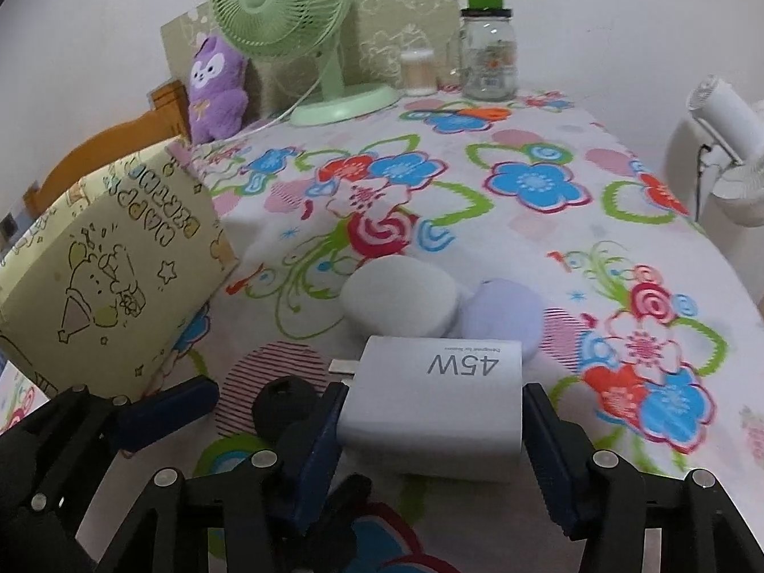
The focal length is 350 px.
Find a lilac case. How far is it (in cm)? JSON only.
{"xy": [504, 313], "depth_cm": 15.0}
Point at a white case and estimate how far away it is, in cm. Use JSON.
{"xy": [401, 304], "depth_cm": 15.1}
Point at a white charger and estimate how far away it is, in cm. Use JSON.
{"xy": [438, 401], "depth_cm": 10.2}
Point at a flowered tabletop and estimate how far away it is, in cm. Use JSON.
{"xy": [552, 230], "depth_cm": 20.8}
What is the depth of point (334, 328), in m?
0.168
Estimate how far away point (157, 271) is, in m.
0.145
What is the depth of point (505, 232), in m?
0.210
